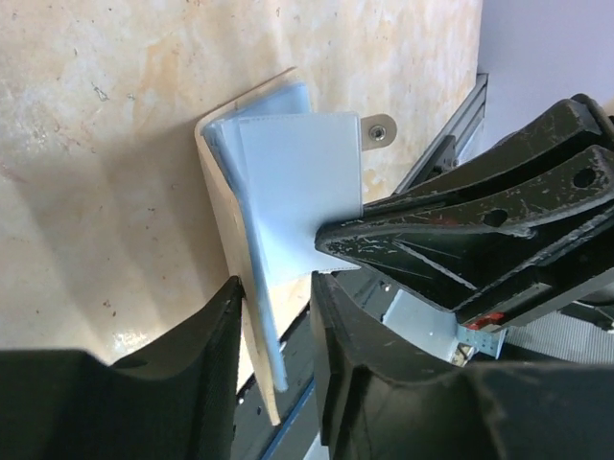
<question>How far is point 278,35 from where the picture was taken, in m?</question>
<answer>0.207 m</answer>
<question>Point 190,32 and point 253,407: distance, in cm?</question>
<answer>21.0 cm</answer>
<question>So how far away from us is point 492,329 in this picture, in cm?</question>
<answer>21.3 cm</answer>
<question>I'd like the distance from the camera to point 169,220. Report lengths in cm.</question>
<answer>16.9 cm</answer>
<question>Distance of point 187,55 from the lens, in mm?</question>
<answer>161 mm</answer>
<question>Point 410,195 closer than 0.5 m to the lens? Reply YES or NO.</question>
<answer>YES</answer>
